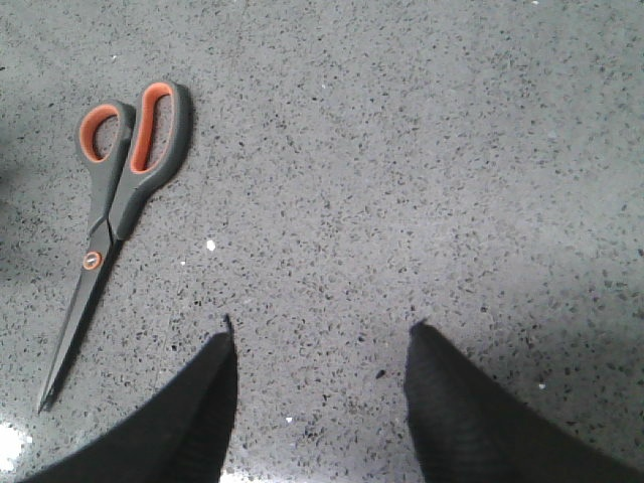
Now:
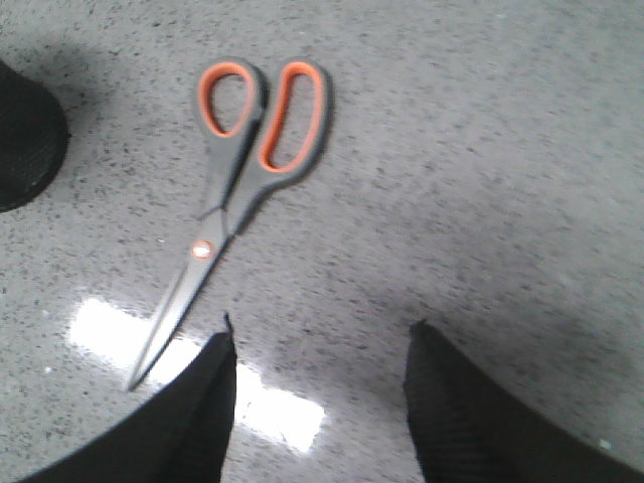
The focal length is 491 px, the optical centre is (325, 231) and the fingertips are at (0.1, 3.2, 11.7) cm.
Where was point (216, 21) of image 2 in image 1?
[95, 84]
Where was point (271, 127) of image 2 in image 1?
[138, 139]
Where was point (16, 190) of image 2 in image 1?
out of view
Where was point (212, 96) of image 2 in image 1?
[96, 139]
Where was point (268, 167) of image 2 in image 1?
[139, 171]
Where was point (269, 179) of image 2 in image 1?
[140, 180]
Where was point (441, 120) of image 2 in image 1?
[285, 85]
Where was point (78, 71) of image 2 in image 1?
out of view
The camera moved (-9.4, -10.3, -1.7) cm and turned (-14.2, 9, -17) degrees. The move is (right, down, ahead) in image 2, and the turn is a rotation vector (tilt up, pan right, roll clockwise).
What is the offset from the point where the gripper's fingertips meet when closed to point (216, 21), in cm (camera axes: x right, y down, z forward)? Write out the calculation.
Match in image 1: (95, 84)
Lens distortion: small
Without the rotation = (95, 84) rotated by (14.2, -9, 17) degrees = (40, -176)
Parallax in y = -176 - 21 = -197 px
Pixels from centre = -176 - 231 = -407 px
Depth = (focal length · move down - pixels from centre · move ahead) / parallax = (491 · (-10.3) - (-407) · (-1.7)) / (-197) = (-5057.3 - 691.9) / (-197) = -5749.2 / (-197) = 29.2 cm
Right of the camera ≈ -6.4 cm
Down from the camera ≈ -12.3 cm
From the fingertips = (right, down, depth) - fingertips = (-6.4, -12.3, 29.2) - (0.1, 3.2, 11.7) = (-6.5, -15.5, 17.5) cm
Would closing now pinch that exact spot? no
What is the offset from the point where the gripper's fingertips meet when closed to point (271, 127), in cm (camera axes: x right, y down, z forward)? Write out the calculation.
Match in image 1: (138, 139)
Lens distortion: small
Without the rotation = (138, 139) rotated by (14.2, -9, 17) degrees = (82, -83)
Parallax in y = -83 - 127 = -210 px
Pixels from centre = -83 - 231 = -314 px
Depth = (focal length · move down - pixels from centre · move ahead) / parallax = (491 · (-10.3) - (-314) · (-1.7)) / (-210) = (-5057.3 - 533.8) / (-210) = -5591.1 / (-210) = 26.6 cm
Right of the camera = (x - centre x) · depth / focal length = (271 - 325) · 26.6 / 491 = -2.9 cm
Down from the camera = (y - centre y) · depth / focal length = (127 - 231) · 26.6 / 491 = -5.6 cm
From the fingertips = (right, down, depth) - fingertips = (-2.9, -5.6, 26.6) - (0.1, 3.2, 11.7) = (-3.0, -8.8, 14.9) cm
Would closing now pinch that exact spot? no
